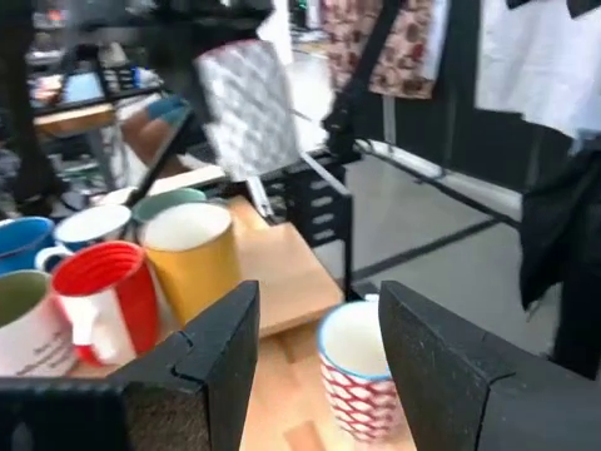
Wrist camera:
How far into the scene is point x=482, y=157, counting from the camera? 8.3 feet, roughly.
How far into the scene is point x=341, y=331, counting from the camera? 1.2 feet, roughly.
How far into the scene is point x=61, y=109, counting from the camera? 5.3 feet, roughly.
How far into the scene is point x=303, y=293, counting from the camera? 1.6 feet, roughly.
